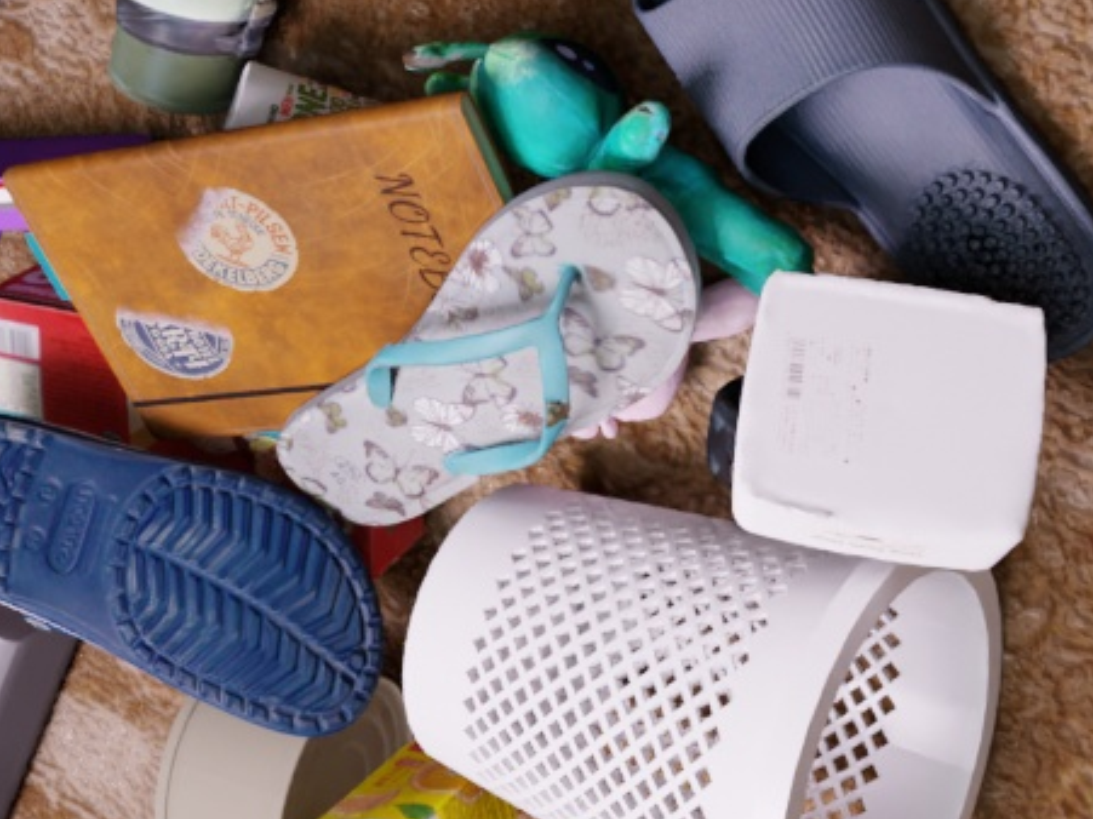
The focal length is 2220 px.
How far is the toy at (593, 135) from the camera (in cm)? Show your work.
Edge pixels: (430, 44), (808, 269)
Actual size across the line of sight ≈ 18.2 cm
Size in pixels = √((808 − 430)² + (269 − 44)²) = 440 px
Depth = focal length × actual size / size in pixels = 2220 × 18.2 / 440 = 91.8 cm
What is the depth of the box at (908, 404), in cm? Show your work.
Edge pixels: (739, 400), (1040, 445)
Actual size across the line of sight ≈ 12.0 cm
Size in pixels = √((1040 − 739)² + (445 − 400)²) = 304 px
Depth = focal length × actual size / size in pixels = 2220 × 12.0 / 304 = 87.6 cm
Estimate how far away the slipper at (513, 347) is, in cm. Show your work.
Edge pixels: (353, 523), (673, 209)
Actual size across the line of sight ≈ 18.9 cm
Size in pixels = √((673 − 353)² + (523 − 209)²) = 448 px
Depth = focal length × actual size / size in pixels = 2220 × 18.9 / 448 = 93.7 cm
